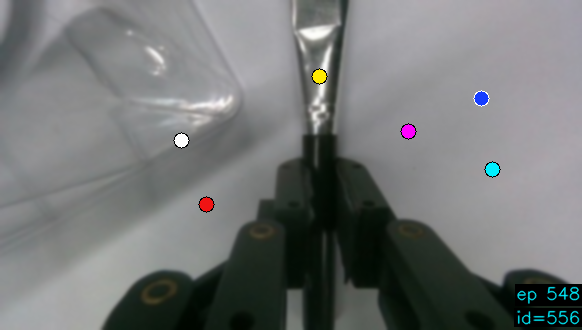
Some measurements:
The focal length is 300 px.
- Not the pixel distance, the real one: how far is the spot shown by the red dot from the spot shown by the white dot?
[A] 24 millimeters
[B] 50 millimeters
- A
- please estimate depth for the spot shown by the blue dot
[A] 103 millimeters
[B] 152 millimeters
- A
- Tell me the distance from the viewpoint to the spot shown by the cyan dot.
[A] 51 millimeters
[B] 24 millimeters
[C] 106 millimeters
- C
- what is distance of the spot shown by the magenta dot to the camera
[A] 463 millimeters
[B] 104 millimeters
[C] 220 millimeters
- B
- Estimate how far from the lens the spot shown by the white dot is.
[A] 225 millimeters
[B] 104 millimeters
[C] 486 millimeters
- B
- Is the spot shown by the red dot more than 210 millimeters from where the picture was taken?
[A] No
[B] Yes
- A
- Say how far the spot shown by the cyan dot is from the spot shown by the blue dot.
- 26 millimeters.
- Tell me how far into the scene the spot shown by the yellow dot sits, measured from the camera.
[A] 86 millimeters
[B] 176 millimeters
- A
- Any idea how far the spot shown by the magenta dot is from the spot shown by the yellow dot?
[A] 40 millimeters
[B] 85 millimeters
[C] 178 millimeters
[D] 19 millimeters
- A
